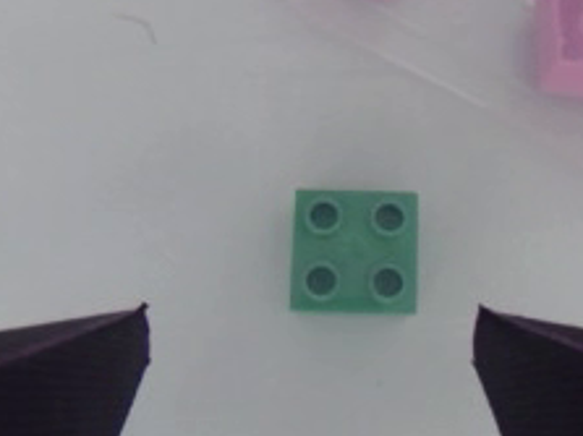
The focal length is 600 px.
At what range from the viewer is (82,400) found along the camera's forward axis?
0.084 m

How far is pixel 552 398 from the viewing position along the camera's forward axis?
0.256 ft

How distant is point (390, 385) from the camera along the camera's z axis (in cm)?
15.7

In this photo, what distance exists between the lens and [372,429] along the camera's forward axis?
0.155 metres

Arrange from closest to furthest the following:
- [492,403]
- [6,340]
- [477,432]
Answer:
1. [6,340]
2. [492,403]
3. [477,432]

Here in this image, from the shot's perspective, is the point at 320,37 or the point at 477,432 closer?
the point at 477,432

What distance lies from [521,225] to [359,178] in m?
0.049

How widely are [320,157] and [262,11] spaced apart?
53 millimetres

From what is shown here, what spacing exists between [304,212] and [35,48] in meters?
0.116

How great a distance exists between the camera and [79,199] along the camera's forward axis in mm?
175

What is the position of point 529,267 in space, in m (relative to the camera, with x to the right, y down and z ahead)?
(0.067, 0.015, 0.160)

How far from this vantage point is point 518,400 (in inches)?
3.53

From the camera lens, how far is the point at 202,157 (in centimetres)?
17.4

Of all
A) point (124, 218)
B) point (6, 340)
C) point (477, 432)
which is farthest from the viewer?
point (124, 218)

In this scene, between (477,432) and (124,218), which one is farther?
(124,218)

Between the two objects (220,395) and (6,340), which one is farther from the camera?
(220,395)

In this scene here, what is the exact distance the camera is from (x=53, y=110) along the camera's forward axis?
18.2 centimetres

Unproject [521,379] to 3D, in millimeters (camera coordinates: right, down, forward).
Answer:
(37, 27, 88)

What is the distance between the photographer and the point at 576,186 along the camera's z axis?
16.3 centimetres

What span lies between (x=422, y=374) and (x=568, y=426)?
0.276 ft

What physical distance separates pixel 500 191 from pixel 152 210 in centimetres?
10.2

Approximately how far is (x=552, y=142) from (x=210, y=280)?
109 mm

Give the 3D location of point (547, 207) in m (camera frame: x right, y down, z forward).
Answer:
(0.075, -0.002, 0.163)
